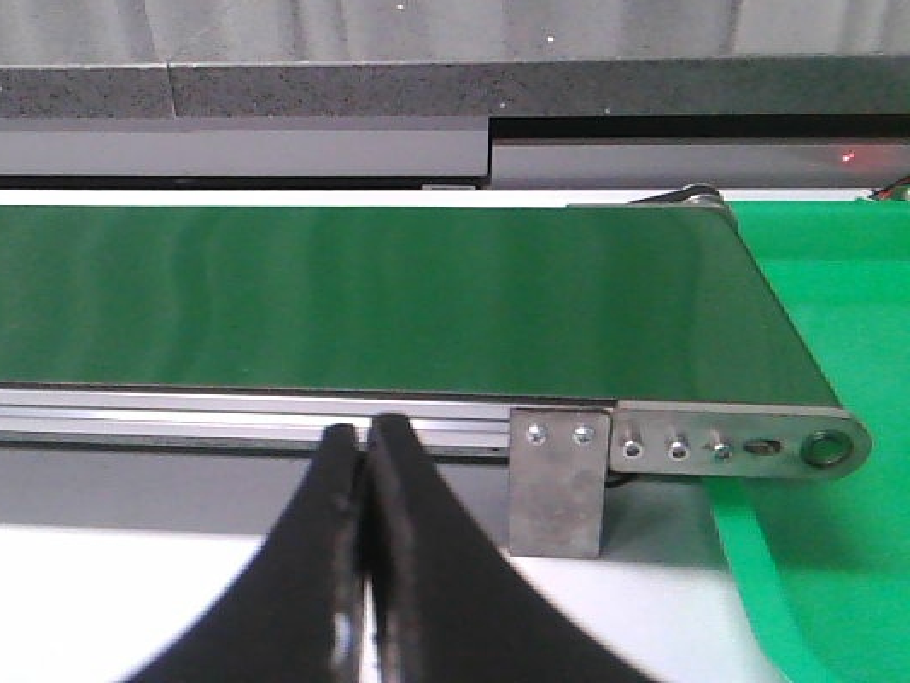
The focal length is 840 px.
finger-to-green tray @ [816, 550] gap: 26.6 cm.
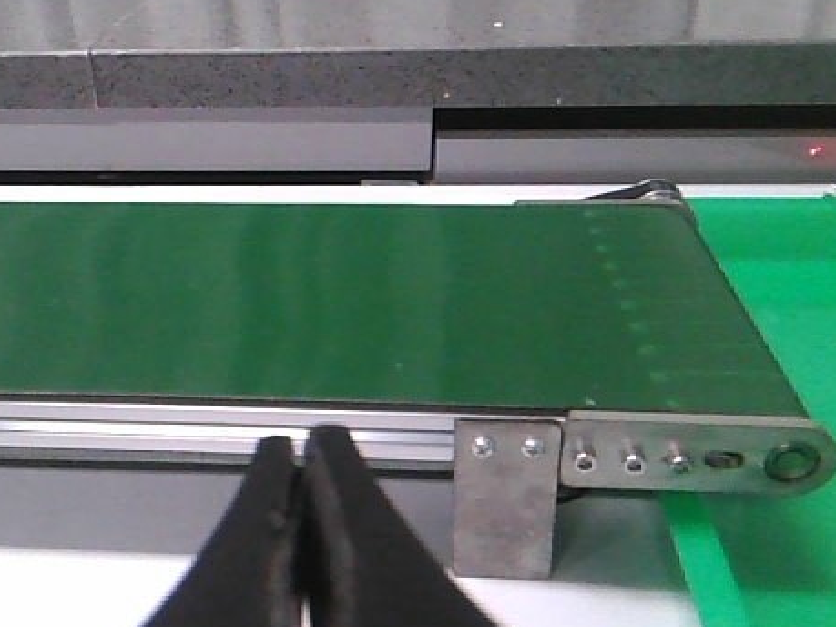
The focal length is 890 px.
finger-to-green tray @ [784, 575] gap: 26.4 cm.
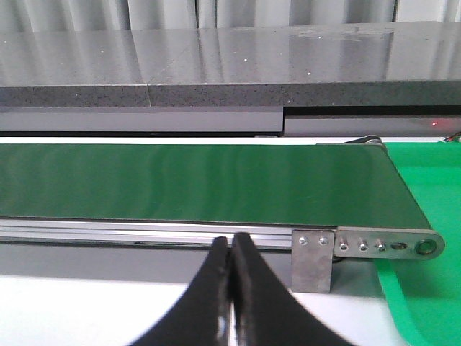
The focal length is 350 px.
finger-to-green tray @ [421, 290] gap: 26.6 cm.
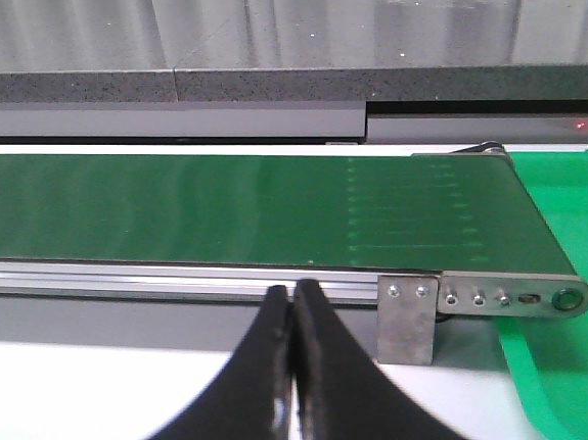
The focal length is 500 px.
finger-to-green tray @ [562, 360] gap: 26.7 cm.
